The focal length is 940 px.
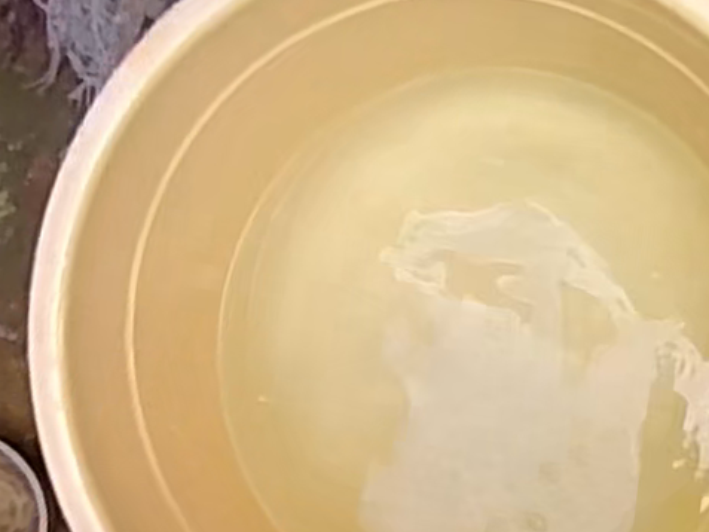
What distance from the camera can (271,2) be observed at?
0.583 m

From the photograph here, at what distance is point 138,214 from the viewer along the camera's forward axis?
650 millimetres

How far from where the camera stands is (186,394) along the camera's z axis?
738mm

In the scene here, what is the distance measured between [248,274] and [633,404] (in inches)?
12.18

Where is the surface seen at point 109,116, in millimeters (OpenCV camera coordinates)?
(-144, -90, 608)

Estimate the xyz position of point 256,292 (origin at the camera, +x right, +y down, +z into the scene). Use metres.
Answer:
(-0.072, 0.021, 0.756)

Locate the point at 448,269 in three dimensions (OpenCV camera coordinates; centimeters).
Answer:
(7.4, 0.3, 71.3)

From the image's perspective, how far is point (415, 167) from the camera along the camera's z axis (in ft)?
2.591

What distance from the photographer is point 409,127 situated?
766 millimetres

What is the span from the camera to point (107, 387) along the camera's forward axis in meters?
0.640

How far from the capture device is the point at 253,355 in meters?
0.773

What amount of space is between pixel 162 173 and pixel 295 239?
153 millimetres

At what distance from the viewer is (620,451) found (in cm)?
65.2

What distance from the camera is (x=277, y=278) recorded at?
0.767 metres

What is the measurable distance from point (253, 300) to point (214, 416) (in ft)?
0.310
